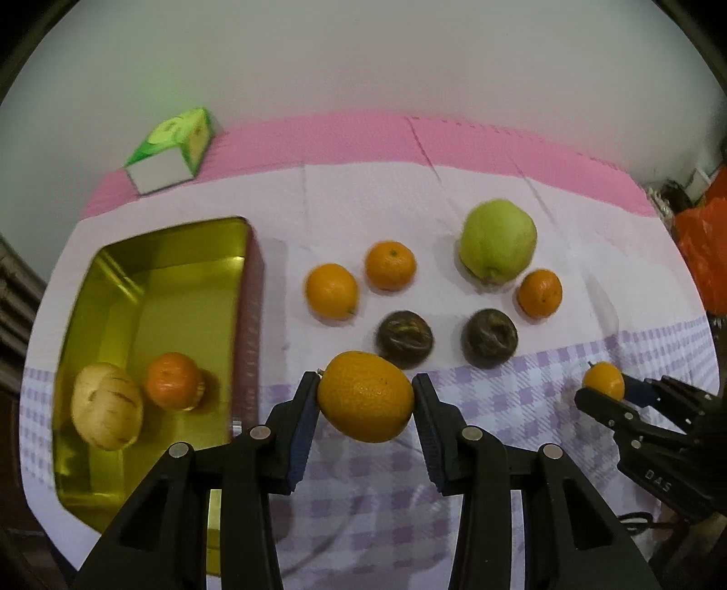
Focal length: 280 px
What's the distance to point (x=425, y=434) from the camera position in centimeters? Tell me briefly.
Point (x=425, y=434) sits about 8.6 cm away.
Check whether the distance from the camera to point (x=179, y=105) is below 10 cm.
Nope.
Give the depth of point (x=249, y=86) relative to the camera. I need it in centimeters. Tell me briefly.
Point (x=249, y=86) sits about 28.8 cm away.
